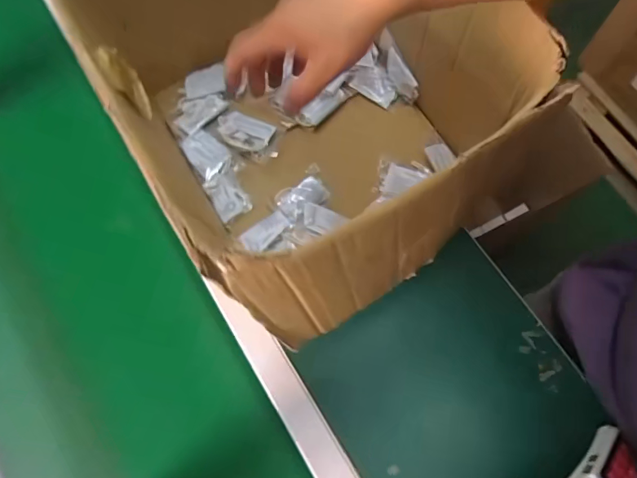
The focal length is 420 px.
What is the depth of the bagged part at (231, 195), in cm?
58.0
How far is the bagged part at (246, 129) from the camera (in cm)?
61.3
